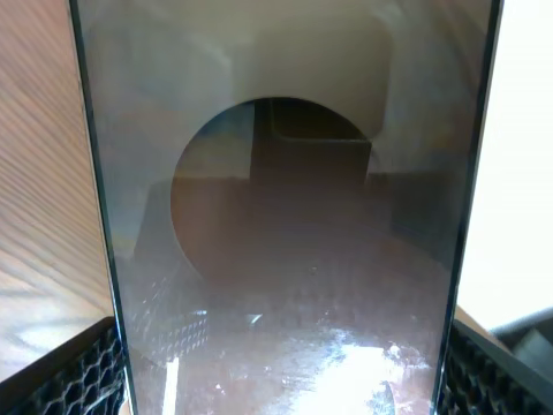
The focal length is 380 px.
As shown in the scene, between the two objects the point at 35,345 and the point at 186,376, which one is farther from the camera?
the point at 35,345

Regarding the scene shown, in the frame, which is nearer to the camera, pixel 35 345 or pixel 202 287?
pixel 202 287

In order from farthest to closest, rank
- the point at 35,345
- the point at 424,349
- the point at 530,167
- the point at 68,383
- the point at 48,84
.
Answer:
the point at 530,167
the point at 35,345
the point at 48,84
the point at 424,349
the point at 68,383

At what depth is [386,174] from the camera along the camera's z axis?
78 mm

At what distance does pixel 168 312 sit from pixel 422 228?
0.199 feet

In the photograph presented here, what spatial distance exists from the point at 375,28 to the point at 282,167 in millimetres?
32

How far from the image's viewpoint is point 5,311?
0.303 meters

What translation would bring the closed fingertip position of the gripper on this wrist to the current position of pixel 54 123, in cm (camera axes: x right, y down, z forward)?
(-13.0, -8.2, 12.3)

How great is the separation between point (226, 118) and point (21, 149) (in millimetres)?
197

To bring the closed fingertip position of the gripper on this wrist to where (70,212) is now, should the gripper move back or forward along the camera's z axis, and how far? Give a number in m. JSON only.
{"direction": "forward", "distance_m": 0.178}

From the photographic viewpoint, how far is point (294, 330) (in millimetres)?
88

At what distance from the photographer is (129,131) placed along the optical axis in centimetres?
7.6

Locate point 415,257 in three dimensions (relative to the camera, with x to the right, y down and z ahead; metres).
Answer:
(0.031, 0.011, 0.083)

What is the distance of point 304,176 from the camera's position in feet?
0.257

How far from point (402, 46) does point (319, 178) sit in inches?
1.17

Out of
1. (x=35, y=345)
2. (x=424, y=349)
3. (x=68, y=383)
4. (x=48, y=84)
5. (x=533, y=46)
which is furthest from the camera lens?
(x=533, y=46)

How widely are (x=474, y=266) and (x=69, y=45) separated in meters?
0.836

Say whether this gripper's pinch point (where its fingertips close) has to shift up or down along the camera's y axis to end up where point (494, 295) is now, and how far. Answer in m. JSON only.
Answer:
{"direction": "down", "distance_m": 0.160}

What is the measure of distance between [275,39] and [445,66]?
0.108 ft

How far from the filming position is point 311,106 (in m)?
0.074

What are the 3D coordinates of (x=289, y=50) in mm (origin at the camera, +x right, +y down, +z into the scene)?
(3, -30, 71)

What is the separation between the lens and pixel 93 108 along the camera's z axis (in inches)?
2.93

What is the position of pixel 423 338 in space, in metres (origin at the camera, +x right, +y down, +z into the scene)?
(0.035, 0.031, 0.088)

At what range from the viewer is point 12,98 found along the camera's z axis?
7.65 inches

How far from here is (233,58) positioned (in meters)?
0.071

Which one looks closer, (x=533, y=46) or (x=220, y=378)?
(x=220, y=378)

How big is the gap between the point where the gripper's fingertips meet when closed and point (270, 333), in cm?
0.8
